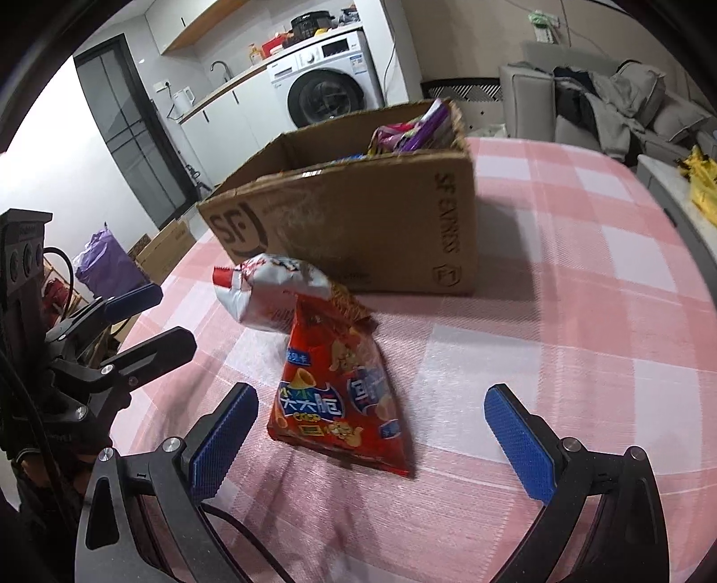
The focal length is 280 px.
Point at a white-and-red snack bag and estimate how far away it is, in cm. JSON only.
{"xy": [260, 290], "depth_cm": 16.1}
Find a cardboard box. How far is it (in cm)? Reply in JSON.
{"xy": [384, 223], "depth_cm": 18.0}
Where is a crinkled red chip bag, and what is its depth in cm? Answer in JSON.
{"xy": [334, 403], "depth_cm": 14.4}
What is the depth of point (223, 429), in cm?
8.1
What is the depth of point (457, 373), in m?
0.182
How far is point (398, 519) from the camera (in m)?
0.129
